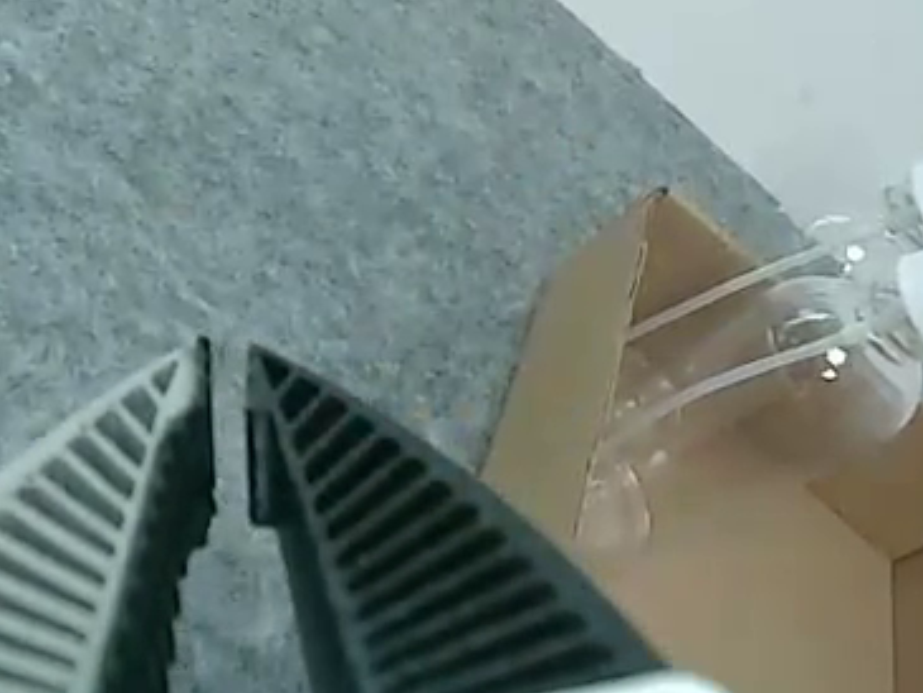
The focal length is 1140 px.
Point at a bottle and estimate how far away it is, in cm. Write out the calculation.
Pixel: (818, 355)
Opposite edges: (803, 275), (883, 445)
Span in pixels = √((883 - 803)² + (445 - 275)²) = 188 px
Real span ≈ 4.1 cm
Depth = focal length × real span / span in pixels = 1140 × 4.1 / 188 = 24.9 cm
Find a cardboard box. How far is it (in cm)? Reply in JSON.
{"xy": [873, 603], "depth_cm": 30.9}
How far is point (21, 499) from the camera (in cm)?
10.2
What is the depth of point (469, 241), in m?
0.301
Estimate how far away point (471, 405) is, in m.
0.271
